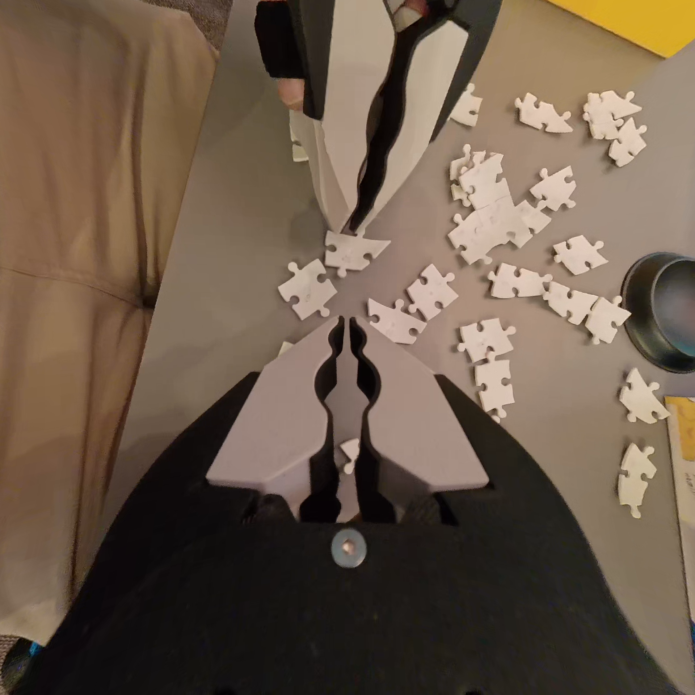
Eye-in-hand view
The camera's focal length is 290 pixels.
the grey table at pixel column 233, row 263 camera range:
17.5cm
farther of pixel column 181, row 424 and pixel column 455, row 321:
Pixel column 455, row 321
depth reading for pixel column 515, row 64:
22.3cm
